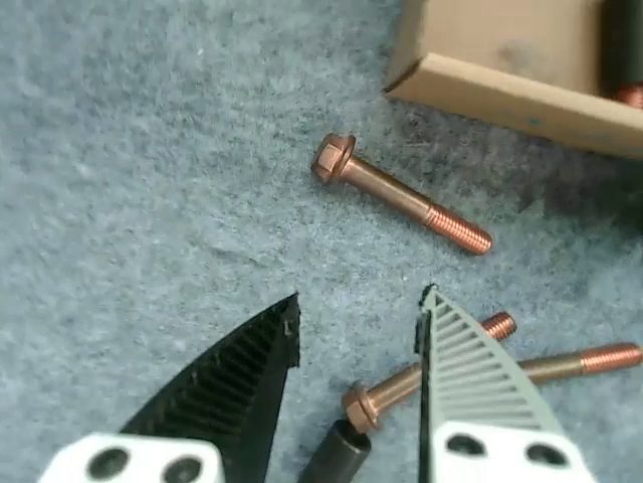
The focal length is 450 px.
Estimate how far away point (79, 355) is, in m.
0.180
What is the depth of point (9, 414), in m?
0.183
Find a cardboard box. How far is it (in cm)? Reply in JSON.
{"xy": [505, 62], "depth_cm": 16.7}
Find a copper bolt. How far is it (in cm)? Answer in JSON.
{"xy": [336, 161], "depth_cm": 16.2}
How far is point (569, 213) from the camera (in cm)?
17.8
